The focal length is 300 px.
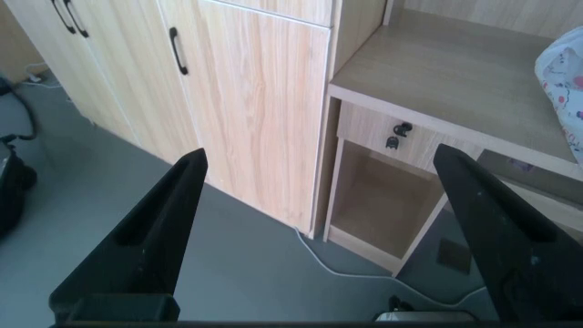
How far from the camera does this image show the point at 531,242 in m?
0.078

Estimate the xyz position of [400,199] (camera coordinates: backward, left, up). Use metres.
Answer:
(-1.092, -0.404, -0.107)

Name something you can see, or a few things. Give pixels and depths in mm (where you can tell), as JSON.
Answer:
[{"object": "wooden cabinet", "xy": [264, 100], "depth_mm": 716}, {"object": "grey floor", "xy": [187, 264]}]

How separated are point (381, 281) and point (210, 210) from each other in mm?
703

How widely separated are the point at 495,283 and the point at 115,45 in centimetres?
105.5

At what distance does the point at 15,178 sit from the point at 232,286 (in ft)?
3.314

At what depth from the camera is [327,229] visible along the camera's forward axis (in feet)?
3.416

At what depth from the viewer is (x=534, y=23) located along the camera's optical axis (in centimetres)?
71.2

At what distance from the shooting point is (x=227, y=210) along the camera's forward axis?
47.82 inches

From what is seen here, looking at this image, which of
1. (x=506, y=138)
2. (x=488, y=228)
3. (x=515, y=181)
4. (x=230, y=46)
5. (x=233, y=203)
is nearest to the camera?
(x=488, y=228)

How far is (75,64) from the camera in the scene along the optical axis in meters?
1.077

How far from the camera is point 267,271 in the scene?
1.056 meters

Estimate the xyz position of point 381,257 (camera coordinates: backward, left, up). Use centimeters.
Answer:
(-100.7, -30.8, -29.7)

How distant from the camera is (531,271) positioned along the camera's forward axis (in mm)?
76

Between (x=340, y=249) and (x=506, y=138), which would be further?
(x=340, y=249)

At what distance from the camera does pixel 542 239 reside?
82 millimetres

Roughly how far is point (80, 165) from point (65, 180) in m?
0.096

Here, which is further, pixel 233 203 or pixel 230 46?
pixel 233 203
